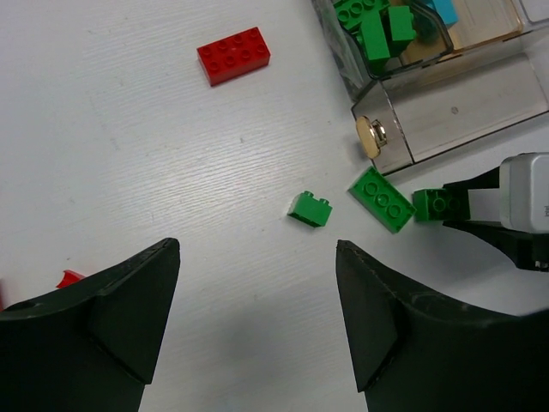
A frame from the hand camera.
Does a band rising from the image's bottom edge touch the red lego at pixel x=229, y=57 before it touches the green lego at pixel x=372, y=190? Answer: no
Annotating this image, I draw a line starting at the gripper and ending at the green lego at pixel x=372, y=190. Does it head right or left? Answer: right
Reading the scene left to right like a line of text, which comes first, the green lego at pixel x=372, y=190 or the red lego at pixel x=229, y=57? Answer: the red lego
